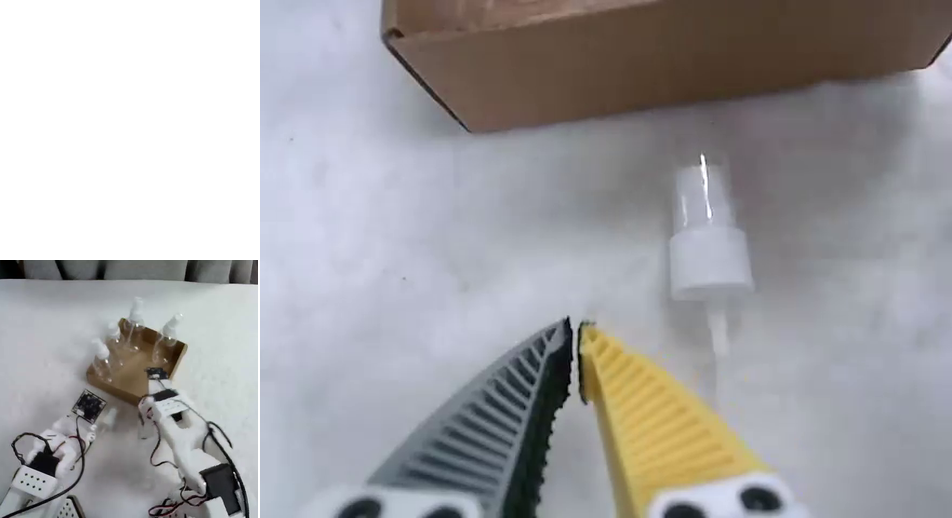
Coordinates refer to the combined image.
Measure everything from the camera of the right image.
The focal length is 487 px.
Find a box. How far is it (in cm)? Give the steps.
Location: (638, 65)
Endpoints: (404, 66), (927, 66)
Size in the image = 927 - 404 = 523 px
Physical size: about 16.4 cm
Depth = focal length * physical size / size in the image = 487 * 16.4 / 523 = 15.3 cm
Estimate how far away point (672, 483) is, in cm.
8.2
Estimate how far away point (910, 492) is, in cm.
13.1
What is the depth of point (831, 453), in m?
0.137
